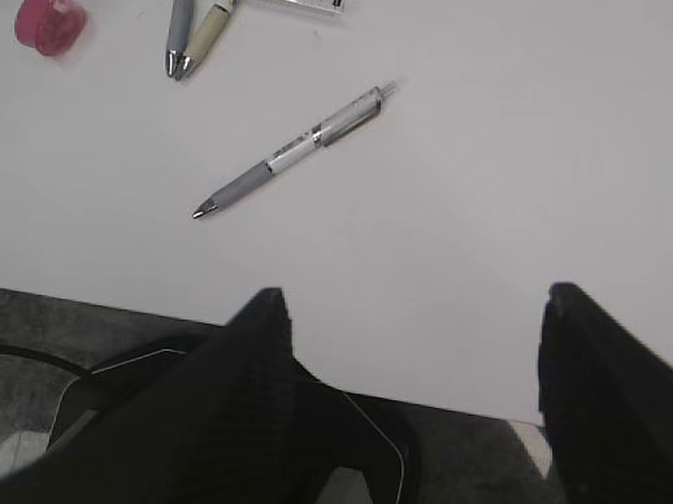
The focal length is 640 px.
In the direction the gripper is pointing, how far off is the pink sharpener at column 50, row 20? Answer: 310 millimetres
In the direction the gripper is pointing, how far off is the grey pen at column 354, row 116? Answer: 277 millimetres
side-to-side offset of the pink sharpener at column 50, row 20 from fingertips Answer: 220 millimetres to the left
side-to-side offset of the grey pen at column 354, row 116 from fingertips Answer: 31 millimetres to the left
